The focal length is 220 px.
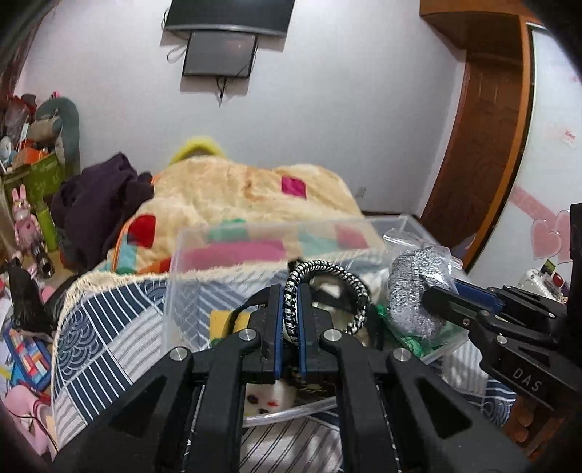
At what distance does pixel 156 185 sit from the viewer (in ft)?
1.862

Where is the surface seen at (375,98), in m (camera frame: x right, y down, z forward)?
(0.626, -1.022, 1.352)

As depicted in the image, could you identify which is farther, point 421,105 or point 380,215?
point 380,215

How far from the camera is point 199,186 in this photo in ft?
1.913

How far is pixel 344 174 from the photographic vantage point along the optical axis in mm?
1668

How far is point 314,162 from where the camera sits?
1.543 metres

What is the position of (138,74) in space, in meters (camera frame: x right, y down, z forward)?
(-0.909, -0.957, 0.821)

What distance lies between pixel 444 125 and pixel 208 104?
2115mm

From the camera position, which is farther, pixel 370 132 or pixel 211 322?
pixel 370 132

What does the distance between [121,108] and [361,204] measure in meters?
1.996

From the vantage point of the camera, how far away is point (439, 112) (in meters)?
1.544

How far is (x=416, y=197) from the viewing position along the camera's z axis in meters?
2.062

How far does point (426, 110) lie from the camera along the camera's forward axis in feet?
4.923

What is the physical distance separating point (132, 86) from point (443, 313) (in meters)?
1.588

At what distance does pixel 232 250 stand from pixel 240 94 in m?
1.283

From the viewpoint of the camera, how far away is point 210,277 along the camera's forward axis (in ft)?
0.748

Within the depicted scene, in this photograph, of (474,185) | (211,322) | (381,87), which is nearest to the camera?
(211,322)
